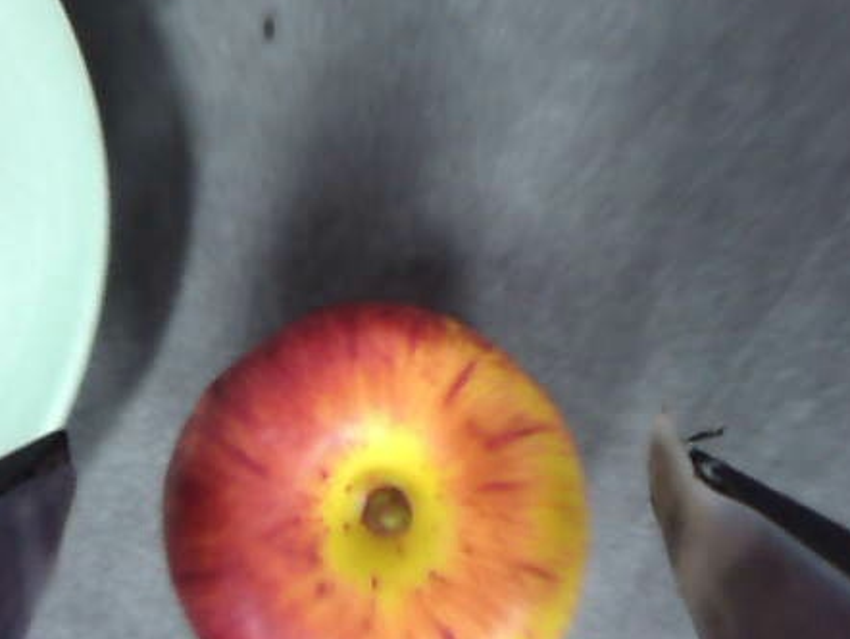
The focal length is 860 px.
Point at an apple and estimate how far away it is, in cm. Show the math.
Position in the image: (377, 512)
Edge pixels: (164, 520), (585, 501)
Size in pixels = sqrt((585 - 164)^2 + (520 - 501)^2) = 421 px
Actual size: about 6.6 cm
Distance from the camera = focal length * actual size / size in pixels = 860 * 6.6 / 421 = 13.5 cm
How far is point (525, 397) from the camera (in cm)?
13.8
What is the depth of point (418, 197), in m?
0.195
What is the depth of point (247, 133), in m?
0.196
